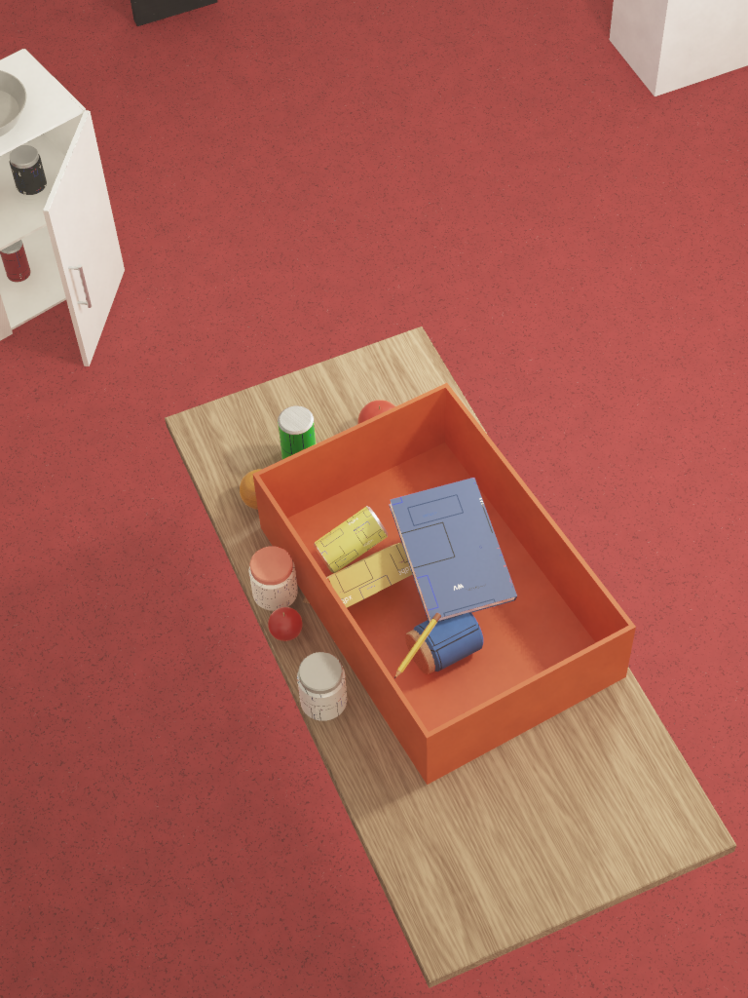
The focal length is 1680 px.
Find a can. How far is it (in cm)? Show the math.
Pixel: (295, 430)
Endpoints: (293, 406), (299, 451)
Apparent size = sqrt((299 - 293)^2 + (451 - 406)^2) = 45 px
Physical size ≈ 8.5 cm
Depth = focal length * physical size / apparent size = 1680 * 8.5 / 45 = 317.3 cm
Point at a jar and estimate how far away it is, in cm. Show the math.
Pixel: (273, 578)
Endpoints: (268, 546), (278, 608)
Apparent size = sqrt((278 - 268)^2 + (608 - 546)^2) = 63 px
Physical size ≈ 11.3 cm
Depth = focal length * physical size / apparent size = 1680 * 11.3 / 63 = 301.3 cm
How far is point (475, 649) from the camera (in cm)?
289.2
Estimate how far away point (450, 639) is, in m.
2.861
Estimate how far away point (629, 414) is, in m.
4.308
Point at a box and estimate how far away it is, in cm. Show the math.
Pixel: (371, 574)
Endpoints: (337, 592), (406, 557)
Apparent size = sqrt((406 - 337)^2 + (592 - 557)^2) = 77 px
Physical size ≈ 13.7 cm
Depth = focal length * physical size / apparent size = 1680 * 13.7 / 77 = 298.9 cm
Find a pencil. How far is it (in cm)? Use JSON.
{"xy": [418, 644], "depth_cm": 282.1}
